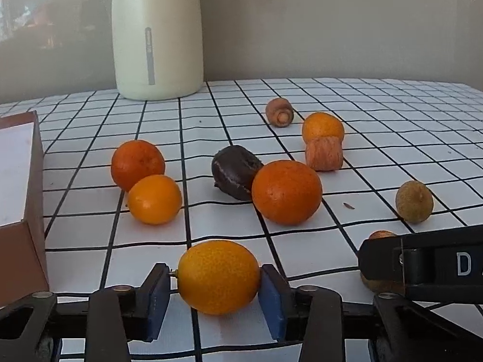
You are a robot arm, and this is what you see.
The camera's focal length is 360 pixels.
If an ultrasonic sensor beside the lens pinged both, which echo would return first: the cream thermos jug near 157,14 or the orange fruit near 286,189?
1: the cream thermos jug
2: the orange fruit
2
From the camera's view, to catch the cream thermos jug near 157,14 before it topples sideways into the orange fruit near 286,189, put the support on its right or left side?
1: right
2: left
1
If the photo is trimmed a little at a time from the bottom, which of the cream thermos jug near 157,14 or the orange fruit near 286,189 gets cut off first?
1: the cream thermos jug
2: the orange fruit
2
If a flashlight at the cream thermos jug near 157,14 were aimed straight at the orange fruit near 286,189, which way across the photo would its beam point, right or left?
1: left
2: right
2
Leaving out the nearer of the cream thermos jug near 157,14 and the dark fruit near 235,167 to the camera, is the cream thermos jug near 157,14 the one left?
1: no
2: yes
2
